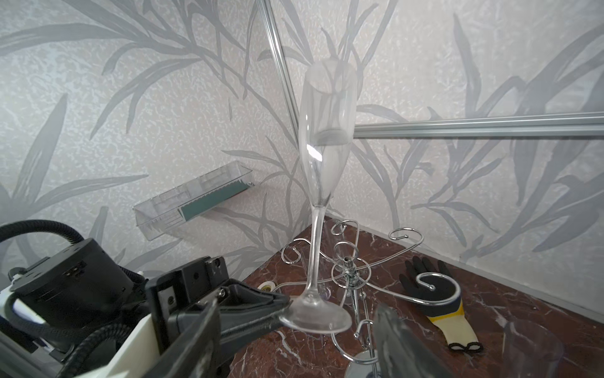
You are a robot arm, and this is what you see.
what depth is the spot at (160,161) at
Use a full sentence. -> The image puts the spot at (160,161) at a depth of 662 mm.
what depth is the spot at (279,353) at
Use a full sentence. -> The image puts the spot at (279,353) at a depth of 562 mm.
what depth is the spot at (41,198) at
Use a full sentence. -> The image puts the spot at (41,198) at a depth of 526 mm.
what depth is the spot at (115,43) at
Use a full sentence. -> The image puts the spot at (115,43) at a depth of 556 mm.
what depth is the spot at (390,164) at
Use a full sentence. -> The image puts the spot at (390,164) at a depth of 683 mm.
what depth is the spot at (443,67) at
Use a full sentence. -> The image puts the spot at (443,67) at a depth of 474 mm.
